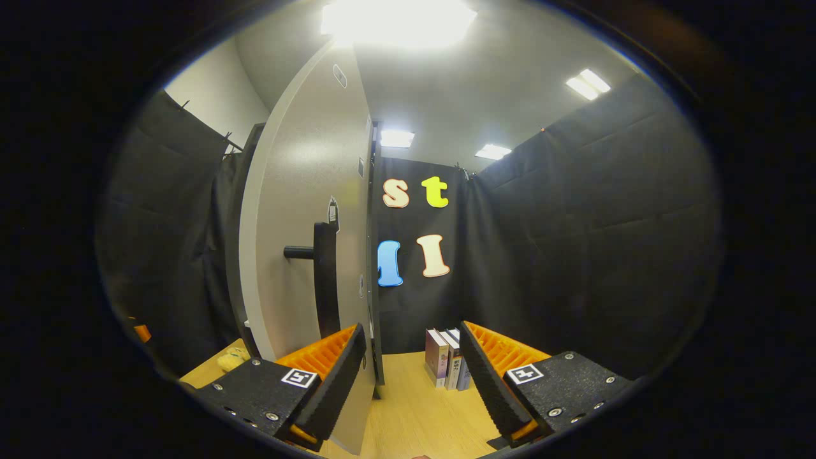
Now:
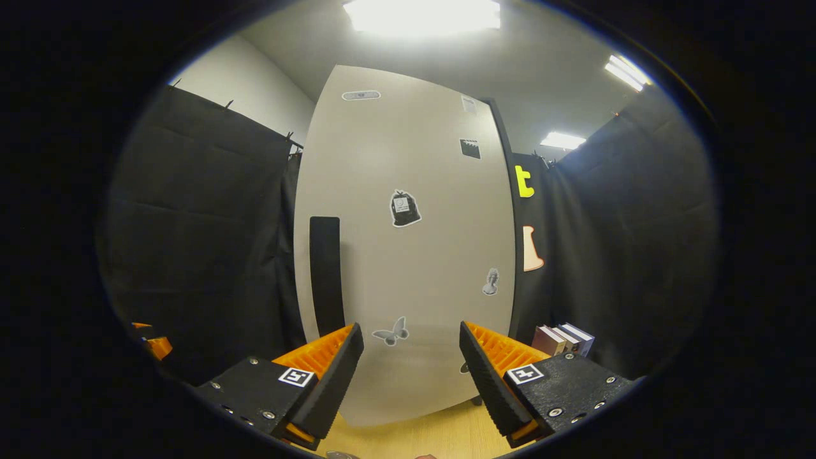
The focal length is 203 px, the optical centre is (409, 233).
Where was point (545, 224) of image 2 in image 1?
[455, 233]
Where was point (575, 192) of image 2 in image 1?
[488, 204]
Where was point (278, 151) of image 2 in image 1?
[215, 151]
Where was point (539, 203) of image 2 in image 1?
[452, 213]
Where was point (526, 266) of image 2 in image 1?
[429, 273]
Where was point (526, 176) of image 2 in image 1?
[443, 187]
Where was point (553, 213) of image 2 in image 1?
[465, 223]
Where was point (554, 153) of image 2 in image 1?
[488, 165]
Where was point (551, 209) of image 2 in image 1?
[464, 219]
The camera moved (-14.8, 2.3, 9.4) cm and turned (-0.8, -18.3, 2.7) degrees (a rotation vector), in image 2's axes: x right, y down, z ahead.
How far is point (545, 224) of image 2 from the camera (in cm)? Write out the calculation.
Same point in image 1: (455, 233)
Lens distortion: too large to triangulate
Depth ≈ 106.3 cm
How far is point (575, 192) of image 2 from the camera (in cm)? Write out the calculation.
Same point in image 1: (488, 204)
Lens distortion: too large to triangulate
Depth ≈ 89.9 cm
